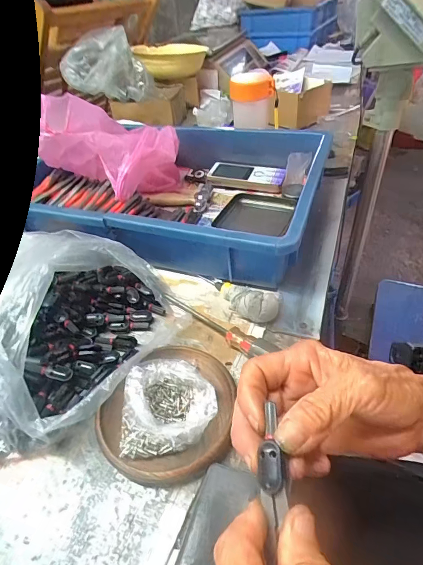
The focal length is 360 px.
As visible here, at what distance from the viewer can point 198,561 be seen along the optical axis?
0.22 m

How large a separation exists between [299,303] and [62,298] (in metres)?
0.25

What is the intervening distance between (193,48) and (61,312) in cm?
85.4

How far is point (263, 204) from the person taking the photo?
0.52 metres

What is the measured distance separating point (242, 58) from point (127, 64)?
0.49 meters

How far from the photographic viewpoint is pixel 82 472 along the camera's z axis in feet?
0.92

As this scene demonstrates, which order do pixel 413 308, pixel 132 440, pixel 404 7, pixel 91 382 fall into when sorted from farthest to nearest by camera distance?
pixel 413 308
pixel 404 7
pixel 91 382
pixel 132 440

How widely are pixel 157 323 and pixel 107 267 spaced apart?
9.0cm

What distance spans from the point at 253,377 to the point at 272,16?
146.8cm

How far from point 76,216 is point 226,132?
29.3 cm

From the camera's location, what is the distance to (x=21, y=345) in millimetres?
290

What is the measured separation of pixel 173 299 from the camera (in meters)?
0.40

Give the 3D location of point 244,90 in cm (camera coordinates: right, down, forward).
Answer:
(5.5, -31.8, 59.6)

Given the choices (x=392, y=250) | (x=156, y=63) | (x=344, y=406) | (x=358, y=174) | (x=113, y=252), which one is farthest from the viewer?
(x=358, y=174)

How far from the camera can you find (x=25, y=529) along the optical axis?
0.26 meters

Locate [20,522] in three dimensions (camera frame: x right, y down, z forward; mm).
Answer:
(-138, 173, 260)

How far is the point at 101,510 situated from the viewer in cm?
25.8

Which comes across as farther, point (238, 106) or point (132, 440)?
point (238, 106)

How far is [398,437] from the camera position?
20.7cm

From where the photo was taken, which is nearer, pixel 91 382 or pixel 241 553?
pixel 241 553

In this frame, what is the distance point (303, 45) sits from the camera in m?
1.31

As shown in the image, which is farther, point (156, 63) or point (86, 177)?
point (156, 63)

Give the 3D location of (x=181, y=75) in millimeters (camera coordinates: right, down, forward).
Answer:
(-74, -510, 887)
